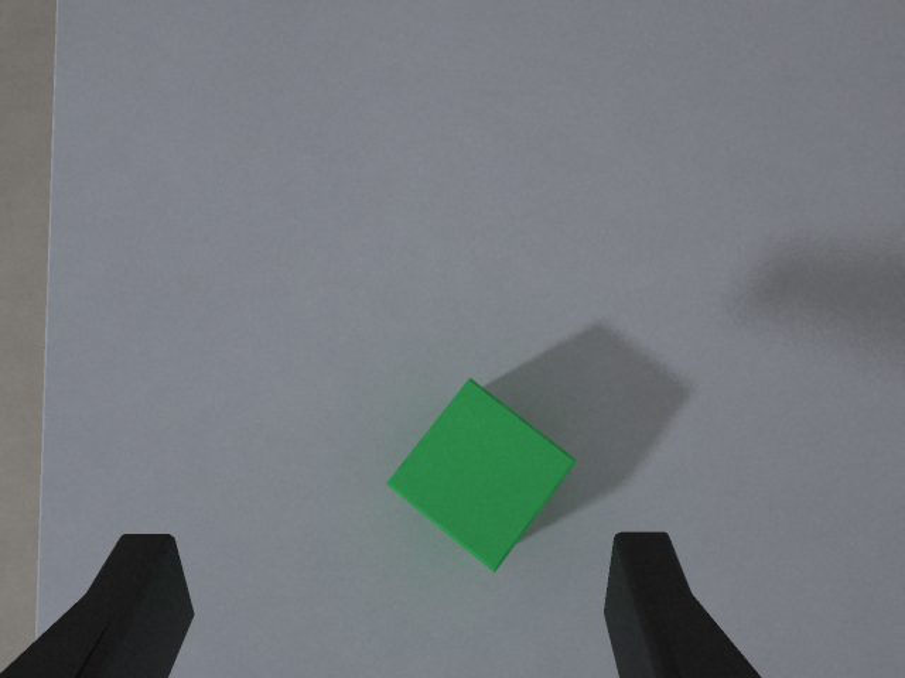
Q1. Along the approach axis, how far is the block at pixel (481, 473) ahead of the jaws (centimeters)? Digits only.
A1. 7.8

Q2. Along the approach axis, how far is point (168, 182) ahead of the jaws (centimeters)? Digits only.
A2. 18.4

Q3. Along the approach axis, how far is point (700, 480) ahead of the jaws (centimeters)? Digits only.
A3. 10.8

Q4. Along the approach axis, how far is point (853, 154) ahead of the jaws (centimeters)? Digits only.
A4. 18.7

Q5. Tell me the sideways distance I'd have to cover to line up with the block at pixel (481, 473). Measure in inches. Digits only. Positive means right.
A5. 0.7

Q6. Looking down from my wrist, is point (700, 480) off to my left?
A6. no

